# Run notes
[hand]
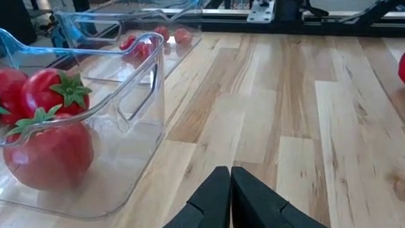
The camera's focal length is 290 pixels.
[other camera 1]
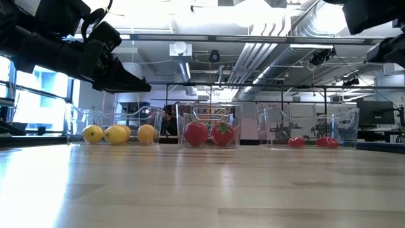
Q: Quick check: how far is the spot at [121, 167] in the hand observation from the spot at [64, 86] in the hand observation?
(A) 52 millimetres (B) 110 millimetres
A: B
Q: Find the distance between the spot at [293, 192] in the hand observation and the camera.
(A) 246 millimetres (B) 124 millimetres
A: A
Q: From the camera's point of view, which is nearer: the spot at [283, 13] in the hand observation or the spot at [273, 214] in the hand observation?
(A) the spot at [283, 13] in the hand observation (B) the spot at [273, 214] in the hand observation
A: B
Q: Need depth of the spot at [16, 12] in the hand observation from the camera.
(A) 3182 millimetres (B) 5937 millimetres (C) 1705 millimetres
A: A
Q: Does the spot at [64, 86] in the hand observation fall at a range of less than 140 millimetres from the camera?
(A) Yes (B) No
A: B
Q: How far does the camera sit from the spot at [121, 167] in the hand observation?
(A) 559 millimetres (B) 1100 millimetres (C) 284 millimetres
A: C
